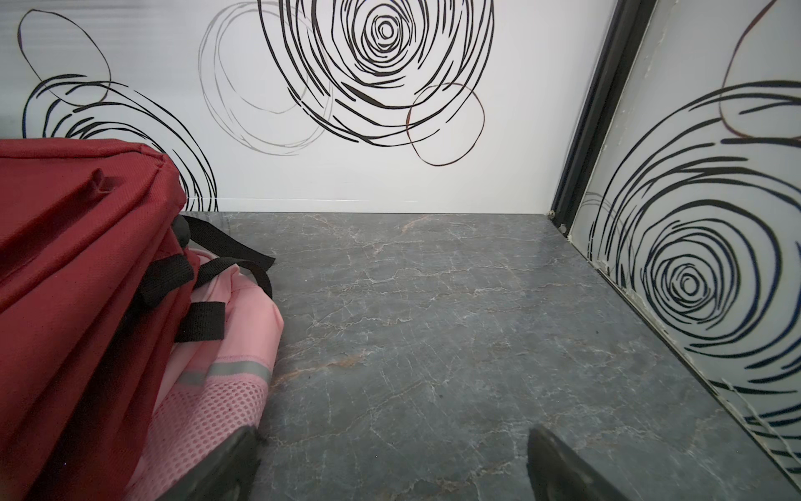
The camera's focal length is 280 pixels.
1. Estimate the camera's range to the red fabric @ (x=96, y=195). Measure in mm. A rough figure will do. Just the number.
165
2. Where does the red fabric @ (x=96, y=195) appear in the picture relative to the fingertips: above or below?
above
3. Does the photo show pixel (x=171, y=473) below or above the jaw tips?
below
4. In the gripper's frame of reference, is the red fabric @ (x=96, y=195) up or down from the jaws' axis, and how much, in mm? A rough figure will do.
up by 42
